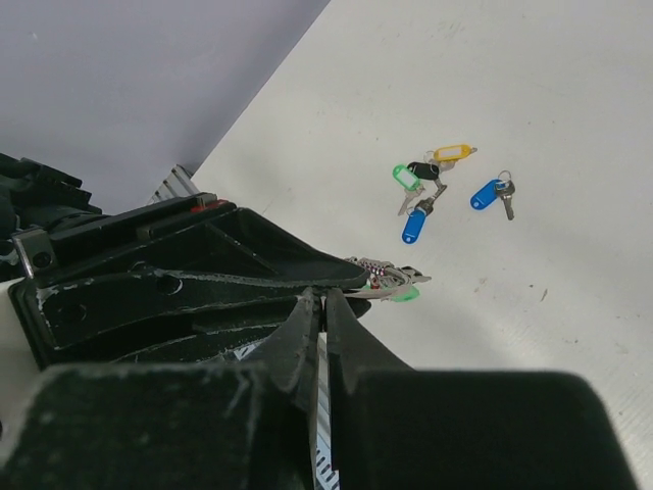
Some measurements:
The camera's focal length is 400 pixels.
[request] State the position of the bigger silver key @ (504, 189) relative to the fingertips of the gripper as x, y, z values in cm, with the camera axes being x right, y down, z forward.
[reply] 22.3, -9.1, 34.7
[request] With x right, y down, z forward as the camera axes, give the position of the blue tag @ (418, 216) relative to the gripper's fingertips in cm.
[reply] 12.5, -6.0, 39.1
